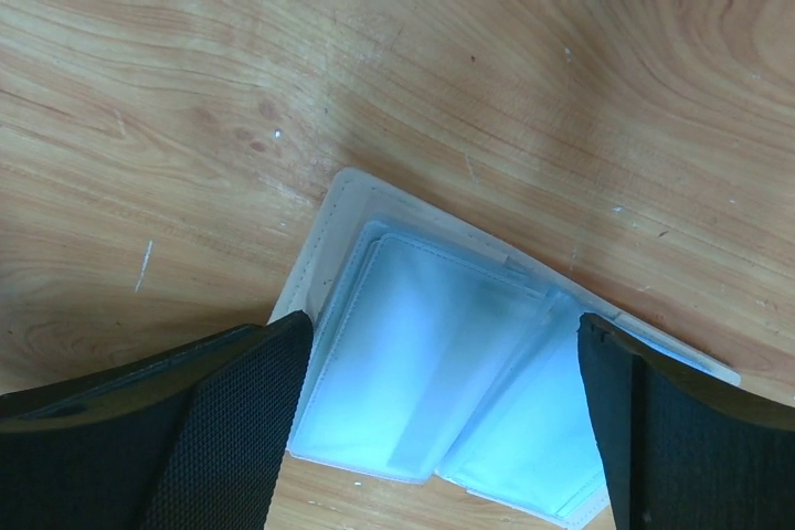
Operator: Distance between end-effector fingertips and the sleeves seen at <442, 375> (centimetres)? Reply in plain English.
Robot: The gap between the jaw tips and the sleeves seen at <442, 375> is about 3.1 centimetres.
